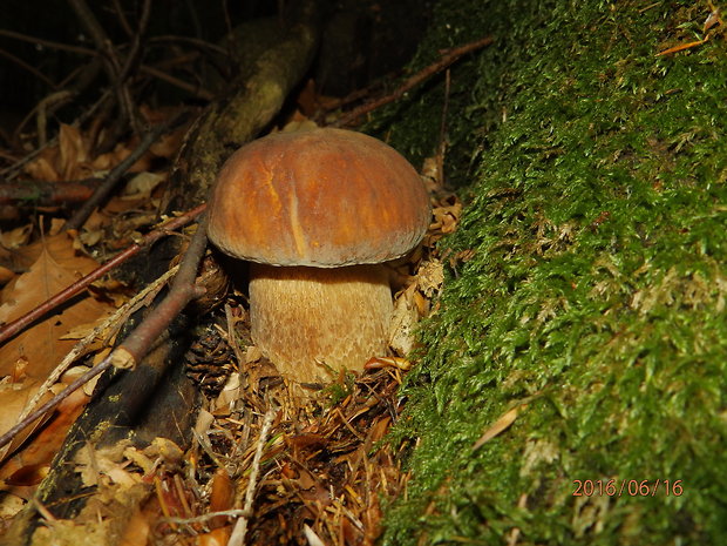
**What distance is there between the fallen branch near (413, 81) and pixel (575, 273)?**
approximately 18.0 cm

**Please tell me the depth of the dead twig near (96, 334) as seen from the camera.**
approximately 23.8 cm

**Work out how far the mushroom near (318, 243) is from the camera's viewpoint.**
approximately 22.9 cm

